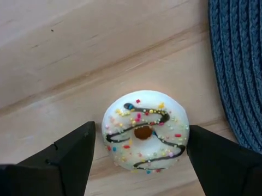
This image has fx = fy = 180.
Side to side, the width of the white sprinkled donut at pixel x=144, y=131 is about 0.044 m.
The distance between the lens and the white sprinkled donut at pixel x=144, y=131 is 0.098 m.
